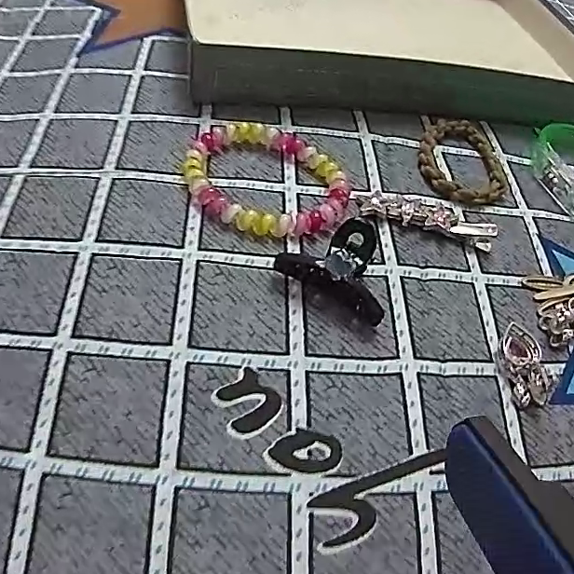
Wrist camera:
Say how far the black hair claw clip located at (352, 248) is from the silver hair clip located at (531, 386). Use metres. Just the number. 0.086
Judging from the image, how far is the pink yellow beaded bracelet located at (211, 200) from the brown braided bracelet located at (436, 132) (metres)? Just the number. 0.131
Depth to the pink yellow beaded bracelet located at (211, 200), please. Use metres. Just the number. 0.230
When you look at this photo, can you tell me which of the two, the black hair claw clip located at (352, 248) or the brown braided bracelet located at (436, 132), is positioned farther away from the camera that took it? brown braided bracelet
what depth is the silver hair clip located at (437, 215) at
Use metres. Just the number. 0.229
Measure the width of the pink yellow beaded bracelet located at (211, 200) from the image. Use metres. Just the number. 0.071
